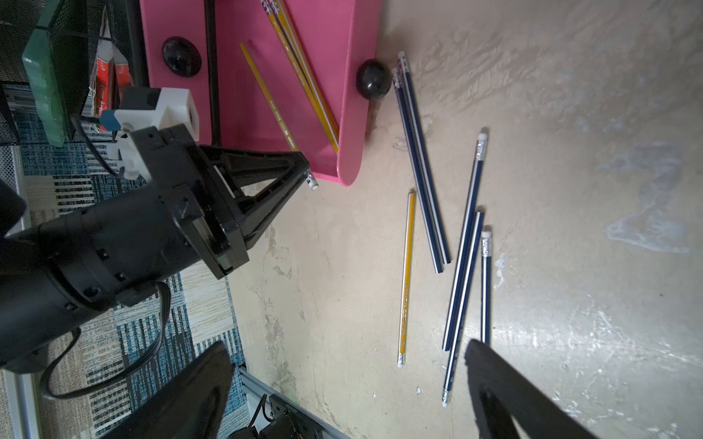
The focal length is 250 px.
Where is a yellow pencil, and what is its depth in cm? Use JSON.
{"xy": [411, 195], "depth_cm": 24.9}
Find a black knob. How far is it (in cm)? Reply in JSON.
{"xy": [181, 55], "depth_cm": 22.2}
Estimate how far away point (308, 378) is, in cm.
46.2
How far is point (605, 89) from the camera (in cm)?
14.9
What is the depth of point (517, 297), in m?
0.20
